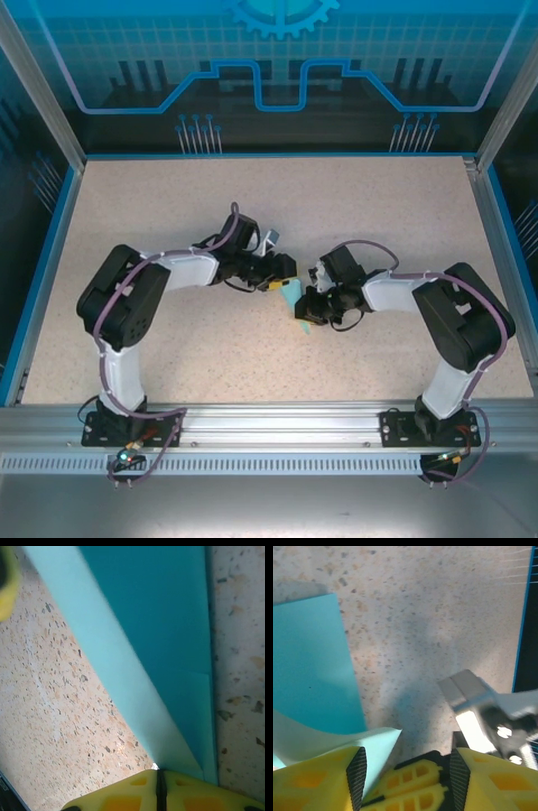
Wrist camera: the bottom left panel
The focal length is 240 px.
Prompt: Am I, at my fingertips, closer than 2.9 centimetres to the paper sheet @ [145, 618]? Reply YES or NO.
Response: NO.

